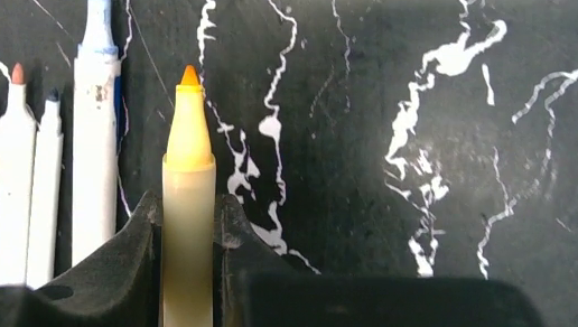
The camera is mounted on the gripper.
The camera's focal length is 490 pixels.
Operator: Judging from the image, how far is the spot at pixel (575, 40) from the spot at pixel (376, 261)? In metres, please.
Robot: 0.084 m
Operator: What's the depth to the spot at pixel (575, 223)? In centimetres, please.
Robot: 15.3 cm
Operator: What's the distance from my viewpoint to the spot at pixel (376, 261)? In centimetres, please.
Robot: 16.5 cm
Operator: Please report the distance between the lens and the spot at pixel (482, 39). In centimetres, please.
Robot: 14.2 cm
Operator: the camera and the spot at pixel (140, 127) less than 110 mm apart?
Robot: nope
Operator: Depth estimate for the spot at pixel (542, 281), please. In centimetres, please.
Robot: 16.0 cm
